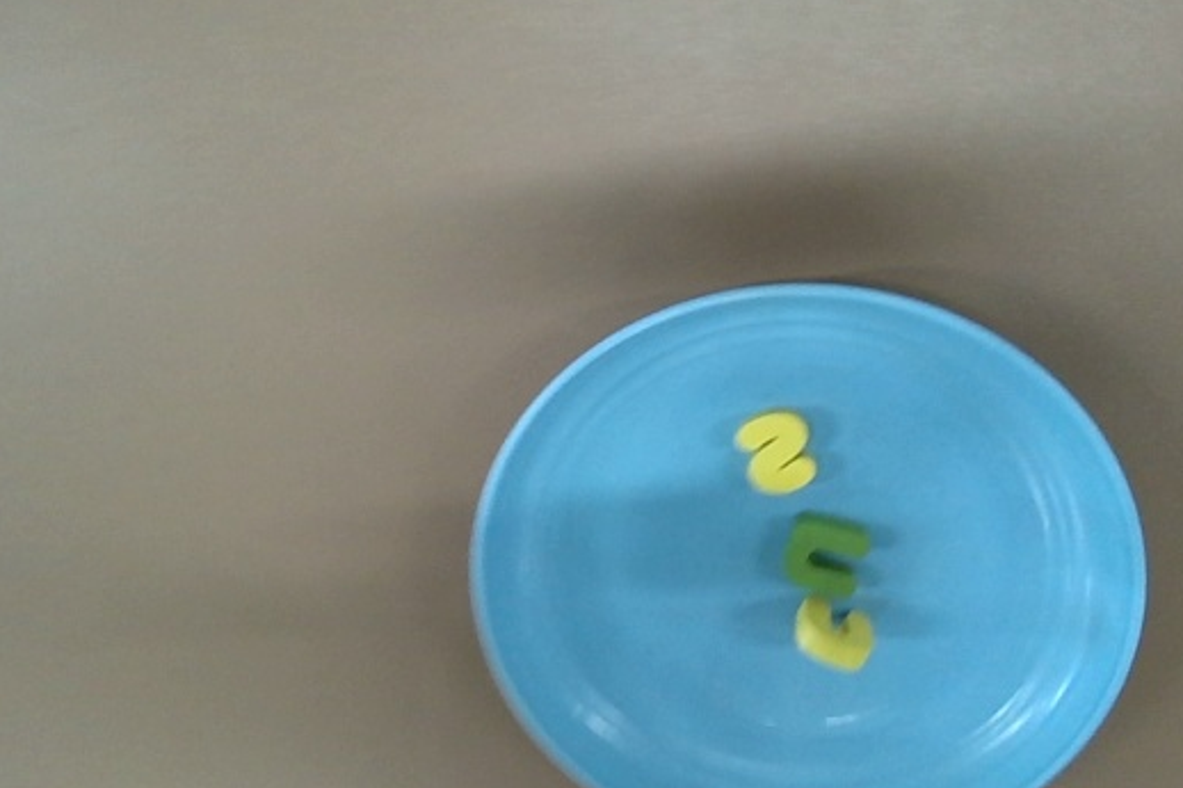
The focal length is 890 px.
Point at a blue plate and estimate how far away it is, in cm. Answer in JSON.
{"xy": [638, 599], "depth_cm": 28.5}
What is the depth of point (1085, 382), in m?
0.249
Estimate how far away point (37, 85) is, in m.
0.255
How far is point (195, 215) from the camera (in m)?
0.265
